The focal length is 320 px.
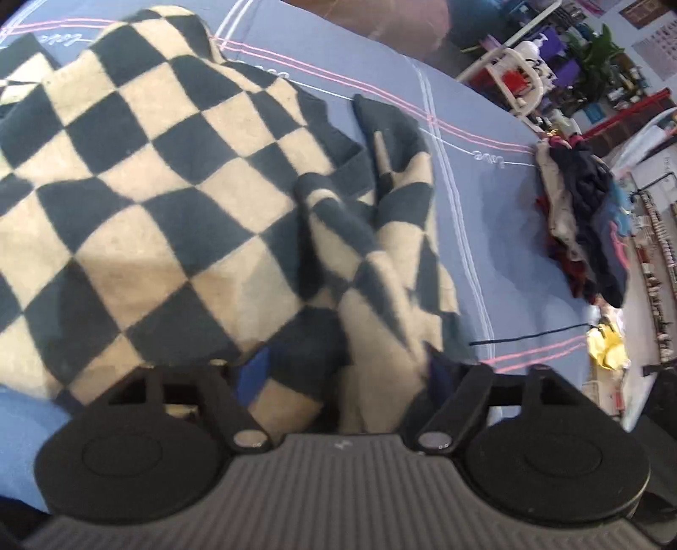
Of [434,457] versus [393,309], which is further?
[393,309]

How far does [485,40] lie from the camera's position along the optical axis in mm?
2522

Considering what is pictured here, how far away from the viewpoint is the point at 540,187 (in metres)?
0.447

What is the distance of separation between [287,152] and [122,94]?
0.128 m

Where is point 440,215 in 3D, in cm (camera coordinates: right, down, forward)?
(10.8, -6.0, 32.3)

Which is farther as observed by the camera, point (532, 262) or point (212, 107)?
point (532, 262)

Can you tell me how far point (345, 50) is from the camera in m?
0.357

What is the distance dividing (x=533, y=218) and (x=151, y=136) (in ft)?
1.611

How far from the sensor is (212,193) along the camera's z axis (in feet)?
0.542

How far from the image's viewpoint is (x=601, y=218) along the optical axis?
0.307m

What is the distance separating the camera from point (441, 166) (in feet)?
1.185

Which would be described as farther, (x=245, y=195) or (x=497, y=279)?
(x=497, y=279)

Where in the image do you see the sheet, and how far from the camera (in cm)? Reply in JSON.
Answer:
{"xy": [499, 220], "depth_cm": 39.5}

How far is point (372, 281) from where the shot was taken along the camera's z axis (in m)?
0.141

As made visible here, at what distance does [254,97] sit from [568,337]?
0.512 metres

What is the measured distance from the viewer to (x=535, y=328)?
351 millimetres

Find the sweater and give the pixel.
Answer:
(169, 203)

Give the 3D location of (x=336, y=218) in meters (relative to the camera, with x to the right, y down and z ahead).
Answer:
(-0.002, -0.028, 0.164)

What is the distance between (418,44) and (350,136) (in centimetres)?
108.7
